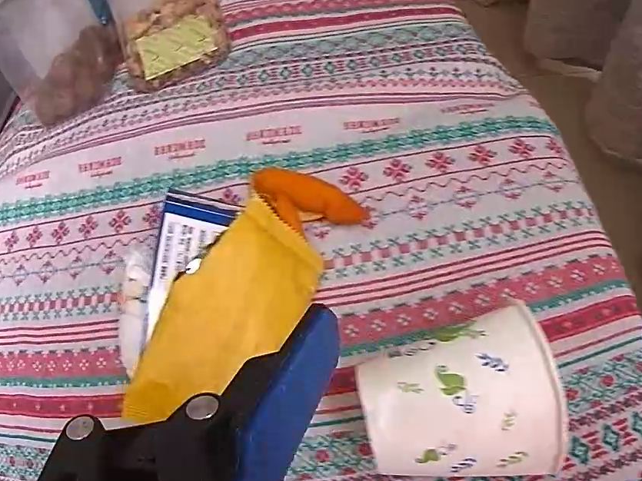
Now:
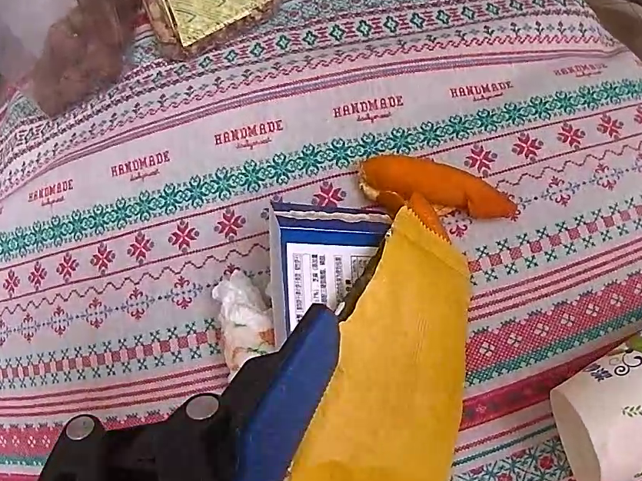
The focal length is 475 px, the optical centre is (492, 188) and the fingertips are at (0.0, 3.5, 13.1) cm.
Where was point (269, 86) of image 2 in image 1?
[200, 113]
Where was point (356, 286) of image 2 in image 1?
[203, 253]
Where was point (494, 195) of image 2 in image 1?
[353, 206]
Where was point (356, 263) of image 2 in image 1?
[214, 236]
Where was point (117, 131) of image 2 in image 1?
[88, 138]
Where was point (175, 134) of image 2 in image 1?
[128, 145]
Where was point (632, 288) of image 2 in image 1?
[473, 298]
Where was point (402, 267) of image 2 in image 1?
[245, 246]
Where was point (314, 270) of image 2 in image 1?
[182, 236]
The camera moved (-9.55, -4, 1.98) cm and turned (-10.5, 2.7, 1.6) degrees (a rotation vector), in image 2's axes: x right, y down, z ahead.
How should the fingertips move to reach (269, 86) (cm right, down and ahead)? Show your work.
Same point in image 1: (200, 113)
Lens distortion: too large to triangulate
Depth ≈ 24.9 cm
Right of the camera ≈ -12.9 cm
Down from the camera ≈ -5.9 cm
Offset = (right, down, depth) - fingertips = (-12.9, -5.9, 24.9) - (0.0, 3.5, 13.1) = (-12.9, -9.4, 11.8) cm
Is that point where the fingertips would close? no
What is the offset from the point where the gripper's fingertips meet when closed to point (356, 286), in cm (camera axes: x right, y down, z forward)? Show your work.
Same point in image 1: (203, 253)
Lens distortion: too large to triangulate
Depth ≈ 17.6 cm
Right of the camera ≈ -5.3 cm
Down from the camera ≈ 3.8 cm
Offset = (right, down, depth) - fingertips = (-5.3, 3.8, 17.6) - (0.0, 3.5, 13.1) = (-5.3, 0.3, 4.5) cm
Is that point where the fingertips would close? no
